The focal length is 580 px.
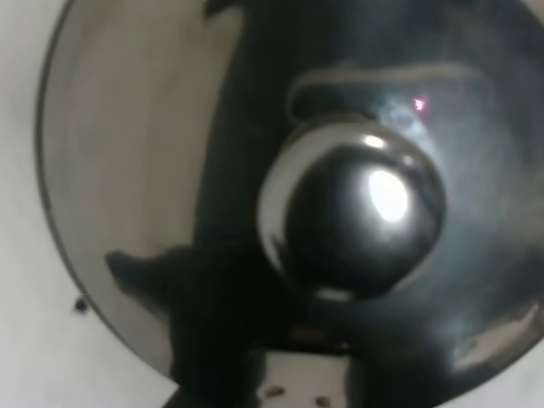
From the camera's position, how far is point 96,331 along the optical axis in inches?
10.37

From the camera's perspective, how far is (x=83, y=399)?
271 mm

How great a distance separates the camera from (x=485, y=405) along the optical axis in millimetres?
223

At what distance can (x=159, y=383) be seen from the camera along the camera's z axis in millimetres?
259

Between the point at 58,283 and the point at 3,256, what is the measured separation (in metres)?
0.030

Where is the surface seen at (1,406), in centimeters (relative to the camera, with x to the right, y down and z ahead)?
(-13.1, 9.8, 28.4)

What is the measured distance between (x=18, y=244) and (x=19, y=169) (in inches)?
1.35

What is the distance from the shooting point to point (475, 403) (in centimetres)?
22.3

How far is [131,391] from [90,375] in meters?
0.021

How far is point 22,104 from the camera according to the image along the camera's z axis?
25.4 centimetres

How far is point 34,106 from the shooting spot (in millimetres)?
253

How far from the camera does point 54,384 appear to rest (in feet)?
0.898

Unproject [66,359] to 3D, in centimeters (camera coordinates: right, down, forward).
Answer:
(-9.4, 7.2, 27.0)

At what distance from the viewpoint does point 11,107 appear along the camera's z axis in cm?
25.6

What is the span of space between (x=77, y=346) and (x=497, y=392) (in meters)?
0.180

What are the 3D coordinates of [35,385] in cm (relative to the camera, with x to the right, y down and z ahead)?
(-11.1, 8.5, 27.7)
